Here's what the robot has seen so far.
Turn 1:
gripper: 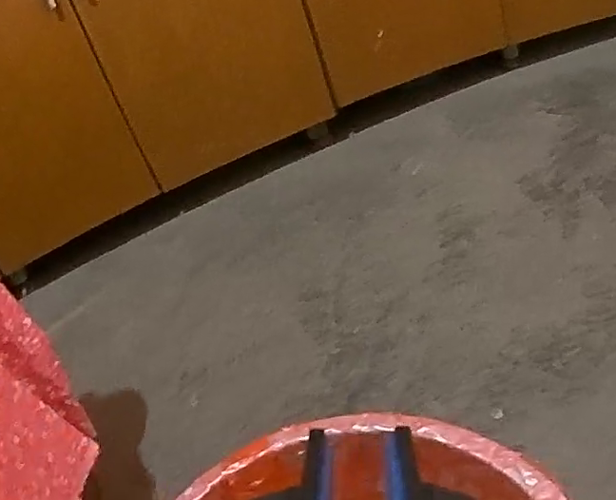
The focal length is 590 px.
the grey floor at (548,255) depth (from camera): 77.8 cm
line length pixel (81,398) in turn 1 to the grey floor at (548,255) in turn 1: 73.7 cm
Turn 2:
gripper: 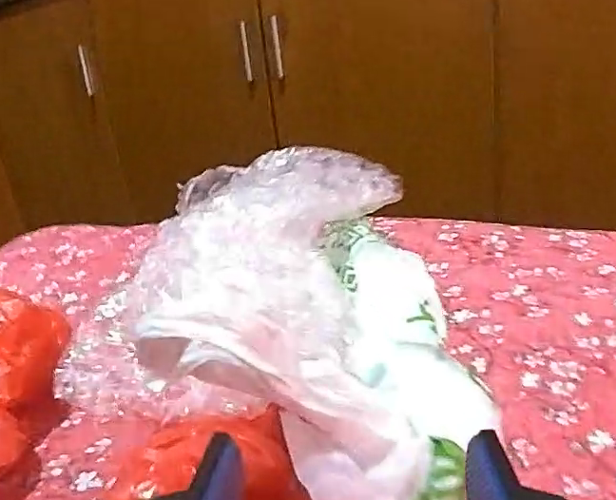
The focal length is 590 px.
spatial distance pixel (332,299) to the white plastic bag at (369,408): 4.7 cm
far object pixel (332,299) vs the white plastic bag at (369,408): Pixel (332,299)
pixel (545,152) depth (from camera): 86.6 cm
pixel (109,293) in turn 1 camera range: 104.1 cm
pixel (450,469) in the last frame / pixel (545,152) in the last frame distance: 81.4 cm
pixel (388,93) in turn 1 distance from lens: 128.1 cm
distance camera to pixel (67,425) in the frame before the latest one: 57.2 cm
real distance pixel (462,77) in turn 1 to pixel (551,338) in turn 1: 77.8 cm
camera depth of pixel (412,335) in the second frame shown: 19.1 cm
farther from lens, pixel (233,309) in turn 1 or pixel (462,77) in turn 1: Pixel (462,77) in turn 1
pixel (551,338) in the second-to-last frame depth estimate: 67.1 cm
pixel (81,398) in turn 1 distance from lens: 84.9 cm
